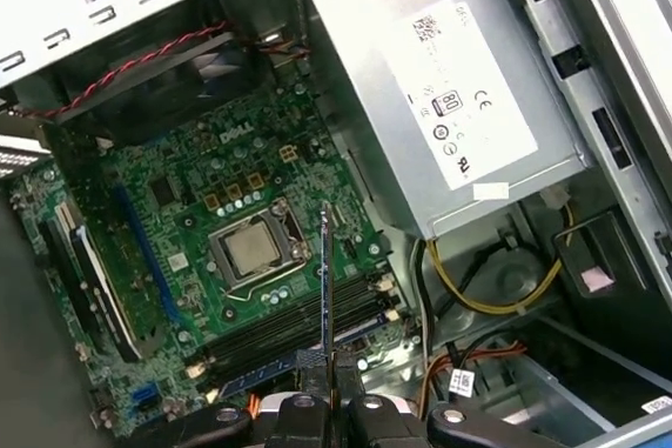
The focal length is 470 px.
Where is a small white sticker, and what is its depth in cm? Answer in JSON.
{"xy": [490, 191], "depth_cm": 20.2}
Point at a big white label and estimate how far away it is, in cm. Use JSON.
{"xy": [461, 94], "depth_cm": 20.4}
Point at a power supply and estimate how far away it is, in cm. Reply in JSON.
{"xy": [373, 34], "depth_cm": 20.8}
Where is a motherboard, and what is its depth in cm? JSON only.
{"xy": [174, 219], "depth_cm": 35.2}
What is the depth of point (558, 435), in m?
0.285
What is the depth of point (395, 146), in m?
0.206
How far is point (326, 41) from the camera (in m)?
0.224
